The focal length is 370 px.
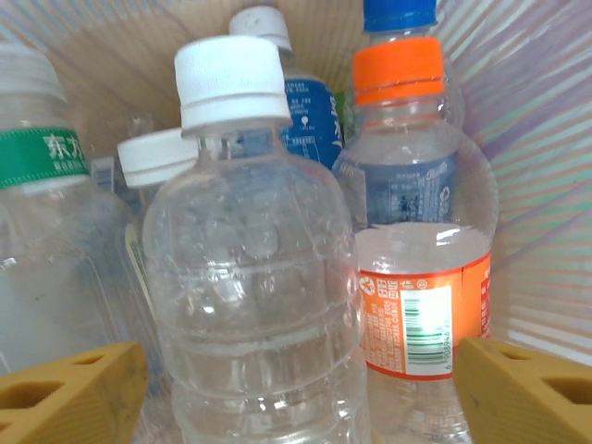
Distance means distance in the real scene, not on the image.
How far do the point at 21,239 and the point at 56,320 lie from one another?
33 mm

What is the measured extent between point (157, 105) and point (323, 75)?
11.1cm

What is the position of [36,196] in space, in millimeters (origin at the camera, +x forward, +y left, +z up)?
(130, 92, 9)

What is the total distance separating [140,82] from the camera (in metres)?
0.211

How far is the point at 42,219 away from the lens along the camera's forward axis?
13.2 cm

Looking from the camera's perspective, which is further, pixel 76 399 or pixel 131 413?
pixel 131 413

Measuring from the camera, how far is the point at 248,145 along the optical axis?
105 millimetres

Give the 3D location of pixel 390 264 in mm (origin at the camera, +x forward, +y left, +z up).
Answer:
(133, -36, -15)

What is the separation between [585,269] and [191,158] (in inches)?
6.06

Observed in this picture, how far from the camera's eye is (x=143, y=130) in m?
0.219

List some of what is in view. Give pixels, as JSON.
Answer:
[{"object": "clear white-capped bottle", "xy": [250, 277]}]

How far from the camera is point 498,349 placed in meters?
0.075

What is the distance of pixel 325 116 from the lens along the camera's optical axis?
185mm

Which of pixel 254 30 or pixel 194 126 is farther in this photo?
pixel 254 30

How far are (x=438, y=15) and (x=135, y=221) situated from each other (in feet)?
0.535

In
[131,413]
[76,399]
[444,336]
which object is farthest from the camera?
[444,336]

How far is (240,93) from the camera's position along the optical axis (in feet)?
0.339

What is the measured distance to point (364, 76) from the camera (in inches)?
5.74
